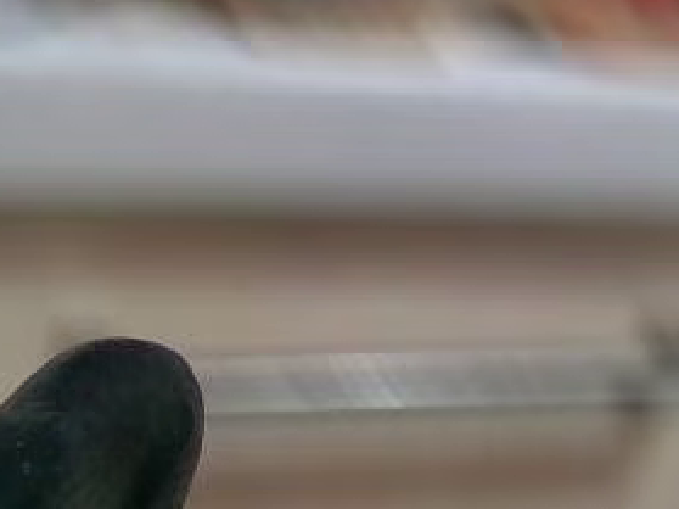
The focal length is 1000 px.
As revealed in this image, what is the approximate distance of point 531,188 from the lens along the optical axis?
0.265 m

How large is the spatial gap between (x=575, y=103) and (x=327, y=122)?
0.066 metres

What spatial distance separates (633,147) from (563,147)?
0.020 metres

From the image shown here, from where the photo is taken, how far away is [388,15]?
25.8 centimetres

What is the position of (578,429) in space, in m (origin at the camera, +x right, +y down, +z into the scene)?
(0.077, 0.057, 0.313)

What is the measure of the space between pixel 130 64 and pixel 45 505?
18.6cm

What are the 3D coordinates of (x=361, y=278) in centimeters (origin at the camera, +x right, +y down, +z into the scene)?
(0.6, 0.7, 27.6)

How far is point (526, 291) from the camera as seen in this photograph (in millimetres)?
288

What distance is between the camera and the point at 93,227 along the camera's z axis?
0.260 metres

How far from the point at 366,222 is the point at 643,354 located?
0.103 metres

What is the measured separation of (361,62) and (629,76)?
75 mm

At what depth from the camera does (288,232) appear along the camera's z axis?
268 millimetres

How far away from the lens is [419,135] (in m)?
0.254

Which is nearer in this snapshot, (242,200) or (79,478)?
(79,478)

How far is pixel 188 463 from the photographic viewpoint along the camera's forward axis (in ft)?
0.330

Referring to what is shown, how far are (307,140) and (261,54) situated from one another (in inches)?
0.99

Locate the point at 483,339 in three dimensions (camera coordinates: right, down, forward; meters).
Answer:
(0.043, 0.026, 0.291)

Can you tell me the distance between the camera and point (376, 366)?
287mm

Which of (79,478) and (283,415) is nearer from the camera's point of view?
(79,478)

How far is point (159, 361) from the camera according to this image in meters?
0.098
